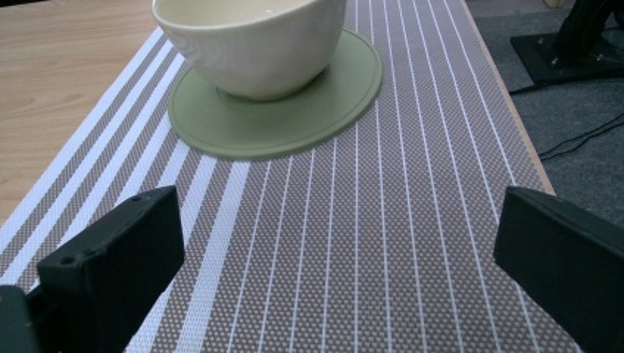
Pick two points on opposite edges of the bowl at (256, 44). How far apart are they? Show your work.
Actual size ≈ 9.0 cm
Edge pixels: (178, 50), (333, 50)
Size in the image = 333 - 178 = 155 px
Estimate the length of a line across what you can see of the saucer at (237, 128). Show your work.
Actual size ≈ 14.7 cm
Edge pixels: (173, 129), (382, 75)
Size in the image = √((382 - 173)² + (129 - 75)²) = 216 px
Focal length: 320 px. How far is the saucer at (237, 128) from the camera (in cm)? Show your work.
Distance from the camera = focal length × actual size / size in the image = 320 × 14.7 / 216 = 21.8 cm
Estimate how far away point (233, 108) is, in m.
0.223
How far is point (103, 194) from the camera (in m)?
0.197
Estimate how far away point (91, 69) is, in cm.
30.6
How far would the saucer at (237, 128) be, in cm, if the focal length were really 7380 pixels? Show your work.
Distance from the camera = focal length × actual size / size in the image = 7380 × 14.7 / 216 = 502.2 cm
